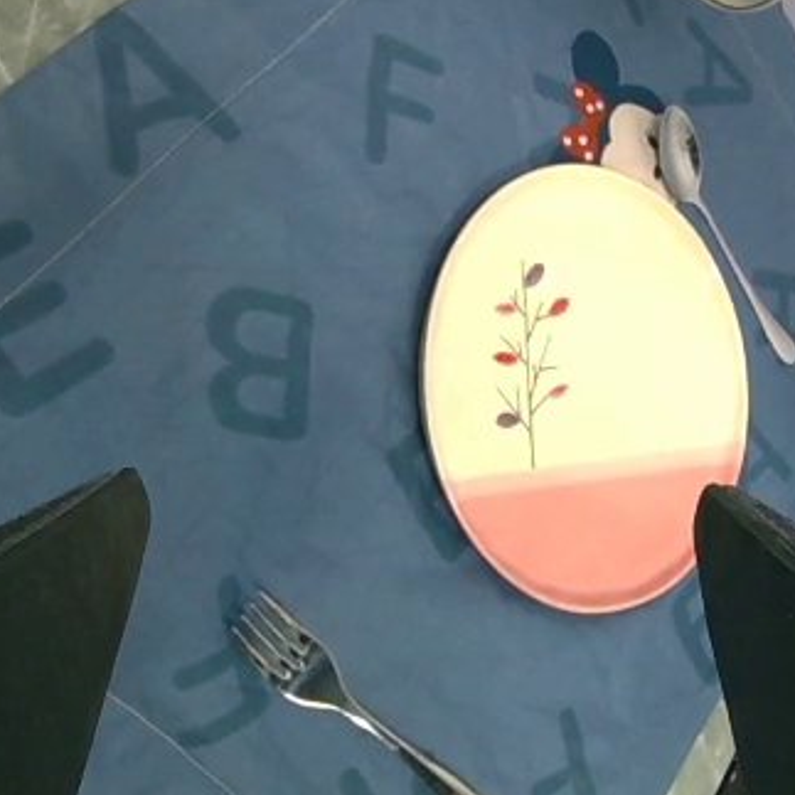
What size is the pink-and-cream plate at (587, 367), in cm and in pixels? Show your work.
Real span ~ 20.9 cm
Opposite edges: (584, 166), (584, 611)
Span in the image = 611 - 166 = 445 px
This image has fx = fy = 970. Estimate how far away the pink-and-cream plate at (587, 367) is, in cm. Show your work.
Distance = focal length * real span / span in the image = 970 * 20.9 / 445 = 45.6 cm
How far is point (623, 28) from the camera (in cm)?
49.5
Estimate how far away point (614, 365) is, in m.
0.467
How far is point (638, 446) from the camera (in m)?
0.473
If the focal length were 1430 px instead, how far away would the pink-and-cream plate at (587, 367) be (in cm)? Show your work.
Distance = focal length * real span / span in the image = 1430 * 20.9 / 445 = 67.2 cm
